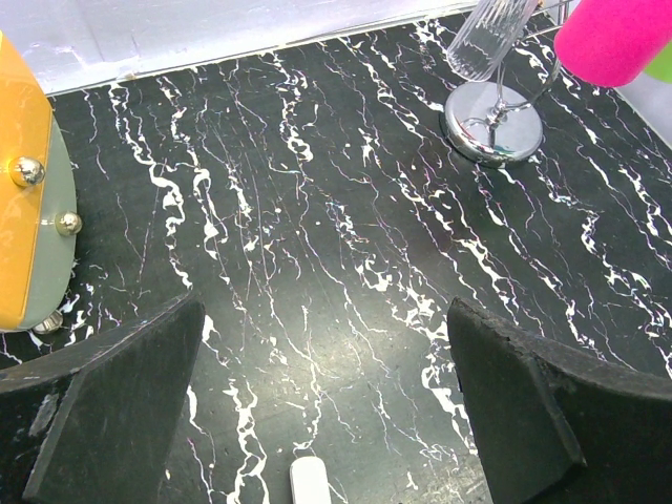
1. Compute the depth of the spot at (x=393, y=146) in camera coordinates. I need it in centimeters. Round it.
The depth is 55 centimeters.
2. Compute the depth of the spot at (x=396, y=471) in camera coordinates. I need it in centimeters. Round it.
The depth is 38 centimeters.
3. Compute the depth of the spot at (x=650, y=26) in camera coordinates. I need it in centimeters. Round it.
The depth is 32 centimeters.
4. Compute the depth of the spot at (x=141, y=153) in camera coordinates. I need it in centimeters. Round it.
The depth is 49 centimeters.
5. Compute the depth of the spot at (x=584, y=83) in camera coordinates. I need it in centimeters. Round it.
The depth is 66 centimeters.
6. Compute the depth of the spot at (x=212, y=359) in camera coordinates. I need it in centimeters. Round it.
The depth is 40 centimeters.
